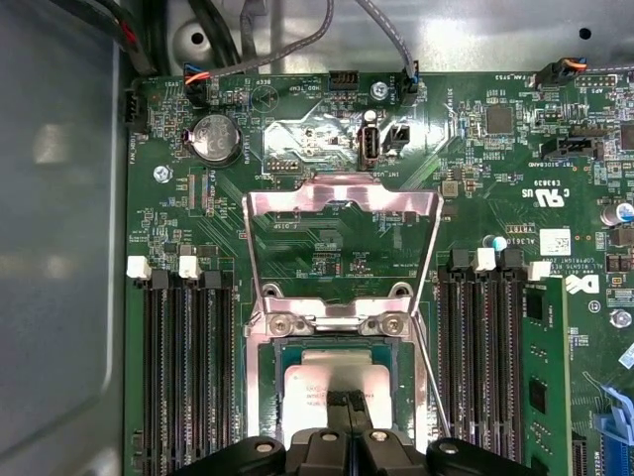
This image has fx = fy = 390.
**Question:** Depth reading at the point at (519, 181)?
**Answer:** 0.168 metres

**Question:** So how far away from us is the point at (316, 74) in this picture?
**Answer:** 0.171 metres

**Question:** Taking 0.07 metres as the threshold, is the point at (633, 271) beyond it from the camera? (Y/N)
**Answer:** Y

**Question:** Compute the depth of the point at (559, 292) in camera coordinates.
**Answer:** 0.137 metres

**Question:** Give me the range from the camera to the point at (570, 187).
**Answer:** 0.167 metres

